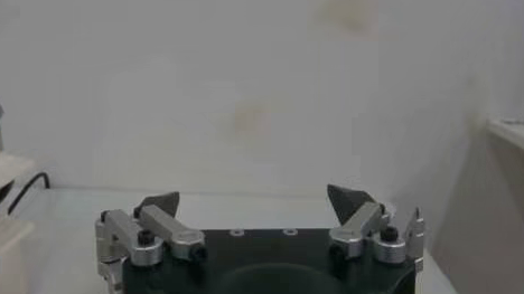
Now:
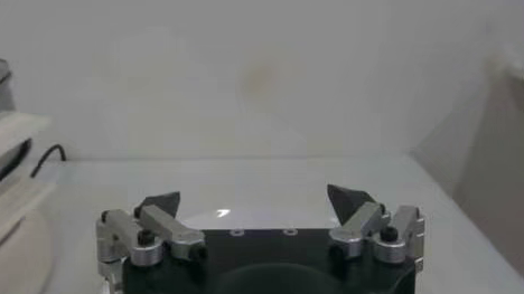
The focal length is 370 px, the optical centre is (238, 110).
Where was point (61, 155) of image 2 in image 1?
[45, 183]
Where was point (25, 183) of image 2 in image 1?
[5, 222]
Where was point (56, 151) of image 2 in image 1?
[41, 179]
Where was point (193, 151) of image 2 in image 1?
[177, 185]
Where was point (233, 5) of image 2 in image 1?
[225, 47]
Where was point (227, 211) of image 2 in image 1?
hidden
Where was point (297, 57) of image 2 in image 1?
[284, 101]
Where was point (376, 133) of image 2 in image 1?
[359, 179]
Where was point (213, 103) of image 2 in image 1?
[200, 140]
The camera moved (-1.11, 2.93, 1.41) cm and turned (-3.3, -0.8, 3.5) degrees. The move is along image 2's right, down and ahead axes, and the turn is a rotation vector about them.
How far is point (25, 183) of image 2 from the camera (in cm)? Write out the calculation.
Match in image 1: (5, 222)
Lens distortion: small
Without the rotation = (5, 222) rotated by (3.3, 0.8, -3.5) degrees = (22, 212)
Shift in y = 212 - 183 = 29 px
Pixels from centre = 212 - 110 = 102 px
Depth = (focal length × move down - pixels from centre × move ahead) / shift = (370 × 2.93 - 102 × 1.41) / 29 = (1084.1 - 143.82) / 29 = 940.28 / 29 = 32.4 cm
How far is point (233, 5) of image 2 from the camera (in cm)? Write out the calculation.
Match in image 1: (225, 47)
Lens distortion: small
Without the rotation = (225, 47) rotated by (3.3, 0.8, -3.5) degrees = (226, 26)
Shift in y = 26 - 5 = 21 px
Pixels from centre = 26 - 110 = -84 px
Depth = (focal length × move down - pixels from centre × move ahead) / shift = (370 × 2.93 - (-84) × 1.41) / 21 = (1084.1 - (-118.44)) / 21 = 1202.54 / 21 = 57.3 cm
